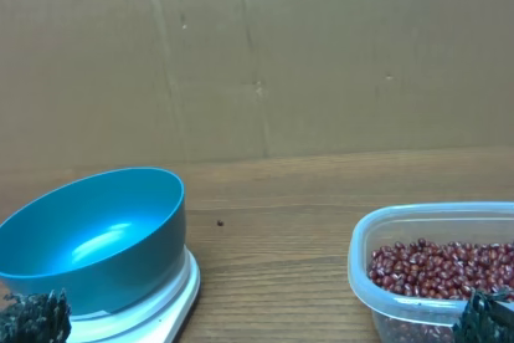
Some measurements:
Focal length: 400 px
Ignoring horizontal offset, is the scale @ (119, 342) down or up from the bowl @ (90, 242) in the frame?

down

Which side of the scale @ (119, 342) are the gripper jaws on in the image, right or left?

right

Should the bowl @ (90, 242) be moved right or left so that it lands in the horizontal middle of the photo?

right

